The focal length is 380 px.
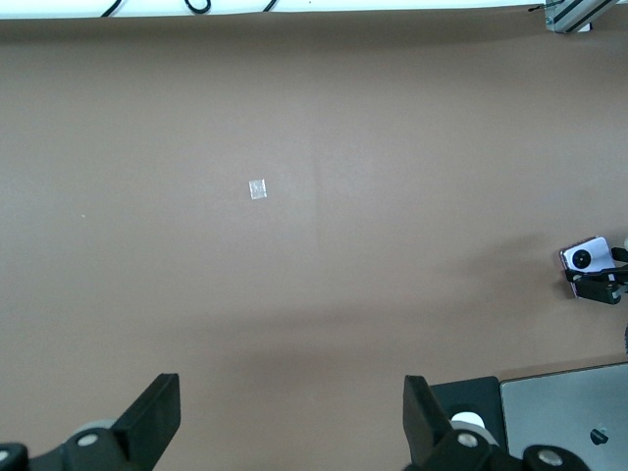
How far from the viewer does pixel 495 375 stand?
25.01 inches

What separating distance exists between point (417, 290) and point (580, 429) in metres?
0.365

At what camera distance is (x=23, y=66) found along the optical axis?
592mm

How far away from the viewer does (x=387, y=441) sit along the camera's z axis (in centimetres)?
63.0

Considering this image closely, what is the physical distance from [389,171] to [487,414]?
43.7 cm

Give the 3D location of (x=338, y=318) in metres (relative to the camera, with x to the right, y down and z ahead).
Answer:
(0.034, 0.129, 0.622)

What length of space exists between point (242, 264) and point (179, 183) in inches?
6.45

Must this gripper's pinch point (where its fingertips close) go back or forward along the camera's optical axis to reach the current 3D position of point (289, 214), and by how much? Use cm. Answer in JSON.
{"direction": "forward", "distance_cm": 45.1}

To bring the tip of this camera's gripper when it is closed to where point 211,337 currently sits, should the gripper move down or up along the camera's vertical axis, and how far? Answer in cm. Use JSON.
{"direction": "down", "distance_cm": 9.5}

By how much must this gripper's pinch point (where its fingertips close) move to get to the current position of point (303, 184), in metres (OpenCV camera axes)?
(-0.011, -0.151, 0.451)

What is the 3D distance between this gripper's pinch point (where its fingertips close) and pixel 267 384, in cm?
49.2

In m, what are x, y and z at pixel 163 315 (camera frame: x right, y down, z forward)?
(-0.247, 0.122, 0.609)

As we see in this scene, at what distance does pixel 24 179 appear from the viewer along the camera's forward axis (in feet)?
1.954

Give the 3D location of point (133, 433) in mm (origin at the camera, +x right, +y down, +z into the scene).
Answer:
(-56, 59, 114)

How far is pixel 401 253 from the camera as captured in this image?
0.625 m

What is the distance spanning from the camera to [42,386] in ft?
1.982

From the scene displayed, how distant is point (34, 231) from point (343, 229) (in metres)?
0.492

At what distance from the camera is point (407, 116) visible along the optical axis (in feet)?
2.033

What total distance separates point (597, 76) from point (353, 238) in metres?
0.492

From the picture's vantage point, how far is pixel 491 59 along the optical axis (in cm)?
62.3

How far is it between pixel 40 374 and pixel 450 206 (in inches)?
28.21

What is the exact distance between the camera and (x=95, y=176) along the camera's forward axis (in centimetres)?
60.0
